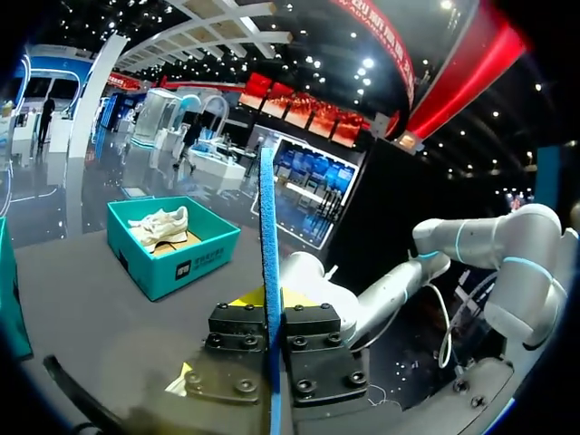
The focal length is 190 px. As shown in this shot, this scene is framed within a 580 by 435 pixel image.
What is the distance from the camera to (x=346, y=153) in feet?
19.165

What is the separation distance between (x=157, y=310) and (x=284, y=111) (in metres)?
6.783

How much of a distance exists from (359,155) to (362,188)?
4456 mm

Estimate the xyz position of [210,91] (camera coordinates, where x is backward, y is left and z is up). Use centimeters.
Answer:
(-498.5, 231.5, 402.9)

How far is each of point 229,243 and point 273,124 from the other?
6.394 metres

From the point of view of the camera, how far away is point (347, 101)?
5.367 meters

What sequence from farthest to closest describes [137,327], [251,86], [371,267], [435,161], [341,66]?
1. [251,86]
2. [435,161]
3. [341,66]
4. [371,267]
5. [137,327]

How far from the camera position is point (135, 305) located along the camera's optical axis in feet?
1.069

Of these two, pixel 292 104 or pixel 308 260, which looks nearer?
pixel 308 260

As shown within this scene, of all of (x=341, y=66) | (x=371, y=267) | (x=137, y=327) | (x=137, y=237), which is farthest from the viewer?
(x=341, y=66)

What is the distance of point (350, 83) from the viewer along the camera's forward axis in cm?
462.9

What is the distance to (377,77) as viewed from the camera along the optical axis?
3.662m

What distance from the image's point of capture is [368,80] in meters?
4.000

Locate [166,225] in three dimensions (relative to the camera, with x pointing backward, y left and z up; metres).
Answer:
(-0.550, 0.380, -0.031)

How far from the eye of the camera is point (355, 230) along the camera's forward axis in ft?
6.626

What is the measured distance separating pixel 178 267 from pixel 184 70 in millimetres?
9426

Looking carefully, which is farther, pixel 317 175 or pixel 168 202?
pixel 317 175

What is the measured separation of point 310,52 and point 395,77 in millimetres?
2546

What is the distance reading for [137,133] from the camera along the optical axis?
4.213m

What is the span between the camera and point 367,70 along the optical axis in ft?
11.922

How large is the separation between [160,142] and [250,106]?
334.3cm

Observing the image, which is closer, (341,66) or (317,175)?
(341,66)

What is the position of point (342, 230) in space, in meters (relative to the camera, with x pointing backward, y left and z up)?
(-2.089, -0.677, -0.167)
